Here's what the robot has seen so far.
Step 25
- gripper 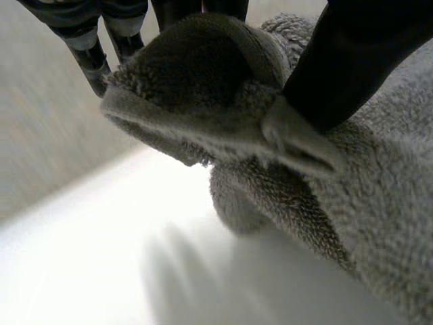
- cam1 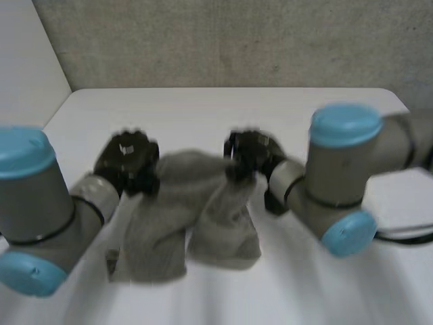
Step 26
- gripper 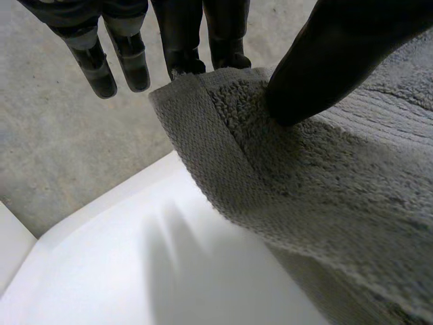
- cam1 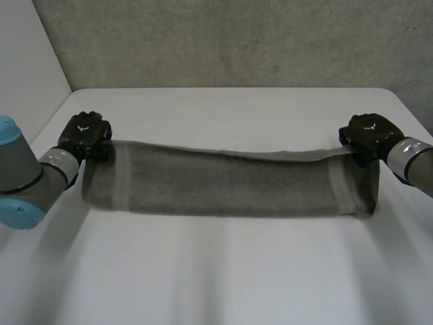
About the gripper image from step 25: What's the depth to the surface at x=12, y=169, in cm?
56.4cm.
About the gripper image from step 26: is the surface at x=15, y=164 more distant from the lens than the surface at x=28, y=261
Yep.
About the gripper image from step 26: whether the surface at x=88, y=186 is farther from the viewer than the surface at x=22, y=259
Yep.
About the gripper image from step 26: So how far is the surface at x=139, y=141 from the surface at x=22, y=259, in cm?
27.9cm.
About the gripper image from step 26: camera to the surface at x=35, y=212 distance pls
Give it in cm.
50.4cm.
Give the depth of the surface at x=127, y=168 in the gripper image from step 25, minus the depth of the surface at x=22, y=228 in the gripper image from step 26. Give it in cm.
11.8cm.
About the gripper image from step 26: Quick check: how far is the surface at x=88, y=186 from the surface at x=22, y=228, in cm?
12.9cm.
